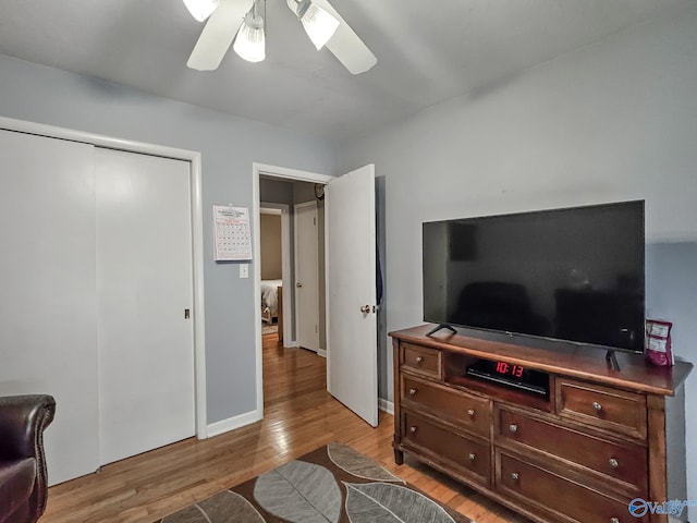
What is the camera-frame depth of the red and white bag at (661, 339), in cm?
144.7
